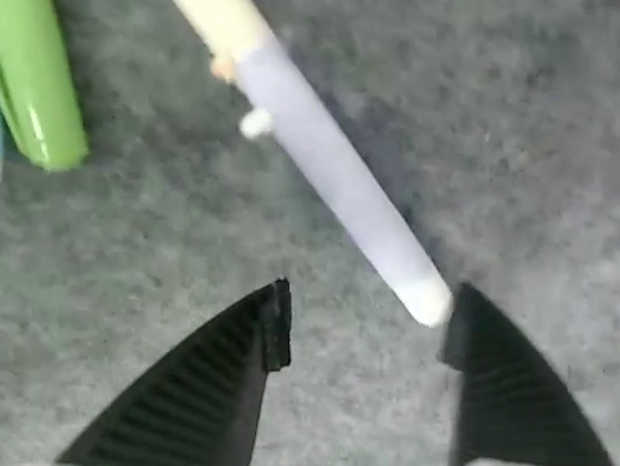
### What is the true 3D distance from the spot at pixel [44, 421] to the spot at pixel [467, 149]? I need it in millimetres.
137 millimetres.

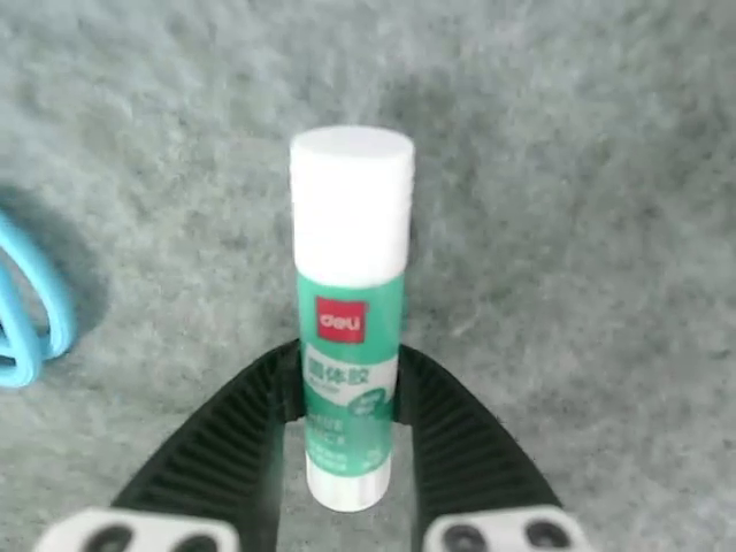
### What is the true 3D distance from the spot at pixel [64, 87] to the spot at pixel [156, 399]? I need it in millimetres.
83 millimetres.

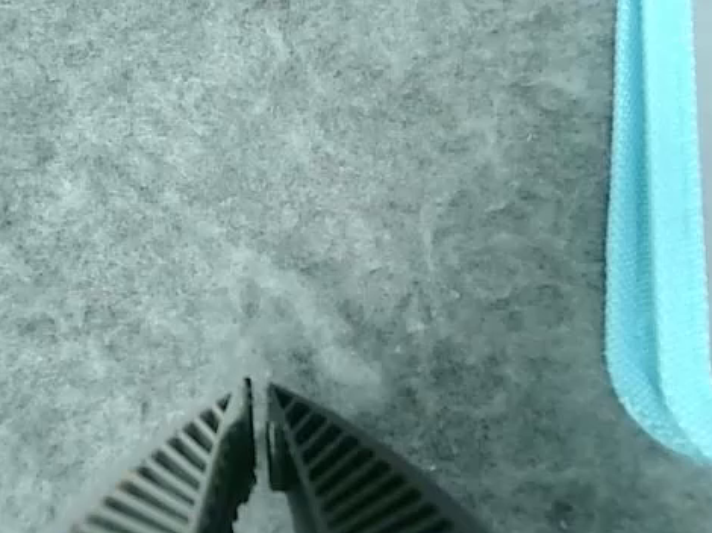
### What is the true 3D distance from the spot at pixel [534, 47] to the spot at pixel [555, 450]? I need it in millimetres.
106 millimetres.

